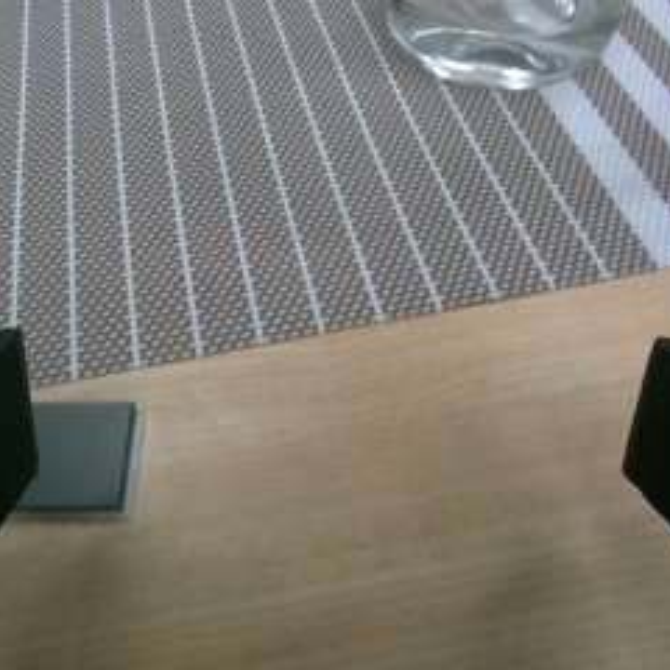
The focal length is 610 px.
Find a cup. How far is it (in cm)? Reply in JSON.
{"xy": [517, 46], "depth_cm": 17.7}
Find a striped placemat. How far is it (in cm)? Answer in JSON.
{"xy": [247, 188], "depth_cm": 15.0}
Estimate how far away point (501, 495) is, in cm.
10.8
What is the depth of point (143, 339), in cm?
12.8
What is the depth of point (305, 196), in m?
0.148
